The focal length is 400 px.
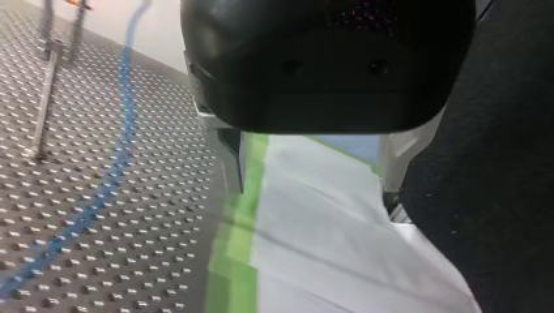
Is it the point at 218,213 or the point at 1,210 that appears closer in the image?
the point at 1,210

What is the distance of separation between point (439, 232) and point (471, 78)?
27.3 cm

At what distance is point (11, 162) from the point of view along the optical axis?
1.238ft

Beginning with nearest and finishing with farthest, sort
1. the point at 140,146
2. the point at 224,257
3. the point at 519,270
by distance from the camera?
the point at 224,257 → the point at 140,146 → the point at 519,270

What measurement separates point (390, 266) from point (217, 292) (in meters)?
0.30

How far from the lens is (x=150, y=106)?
23.45 inches

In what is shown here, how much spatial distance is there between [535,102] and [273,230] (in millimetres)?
411

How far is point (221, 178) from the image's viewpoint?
52.4 cm

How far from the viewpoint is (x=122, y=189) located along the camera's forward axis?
41.9 centimetres

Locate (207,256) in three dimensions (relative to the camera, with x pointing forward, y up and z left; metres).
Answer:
(0.397, -0.088, 0.074)

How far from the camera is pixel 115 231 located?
37.0 centimetres

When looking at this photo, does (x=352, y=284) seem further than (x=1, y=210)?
Yes

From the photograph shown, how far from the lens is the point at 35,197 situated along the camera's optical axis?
1.174 ft

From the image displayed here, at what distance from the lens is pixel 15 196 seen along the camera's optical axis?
349 millimetres

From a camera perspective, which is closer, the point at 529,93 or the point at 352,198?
the point at 529,93

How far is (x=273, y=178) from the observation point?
23.52 inches

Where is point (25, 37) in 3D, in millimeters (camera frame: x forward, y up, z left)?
(588, 195, 379)

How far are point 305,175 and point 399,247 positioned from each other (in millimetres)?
193

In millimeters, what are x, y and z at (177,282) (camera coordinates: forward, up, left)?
(354, -101, 93)

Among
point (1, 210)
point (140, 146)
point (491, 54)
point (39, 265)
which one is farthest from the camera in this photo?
point (491, 54)

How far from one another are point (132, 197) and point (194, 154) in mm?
140

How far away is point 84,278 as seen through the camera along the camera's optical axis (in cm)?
31.5

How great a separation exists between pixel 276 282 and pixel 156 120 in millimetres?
300
